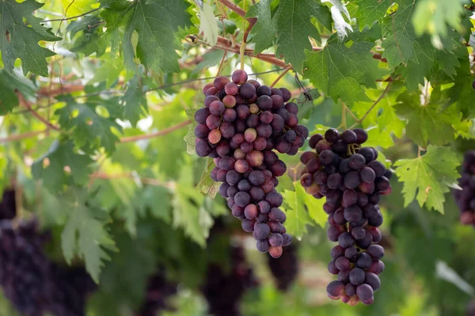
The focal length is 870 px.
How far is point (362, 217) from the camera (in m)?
1.150
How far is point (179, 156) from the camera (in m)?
1.761
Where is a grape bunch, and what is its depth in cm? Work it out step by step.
Pixel: (250, 151)
Opposite edges: (236, 70), (272, 256)
Span in the image = √((272 − 236)² + (256 − 70)²) = 189 px
True span ≈ 23.5 cm
Depth = focal length × true span ÷ span in the image = 870 × 23.5 ÷ 189 = 108.2 cm
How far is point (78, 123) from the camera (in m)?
1.437
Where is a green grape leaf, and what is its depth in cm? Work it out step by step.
Pixel: (85, 237)
Opposite edges: (76, 194), (98, 282)
Span in the image = √((98 − 76)² + (282 − 194)²) = 91 px
True span ≈ 15.9 cm
Depth = focal length × true span ÷ span in the image = 870 × 15.9 ÷ 91 = 152.0 cm
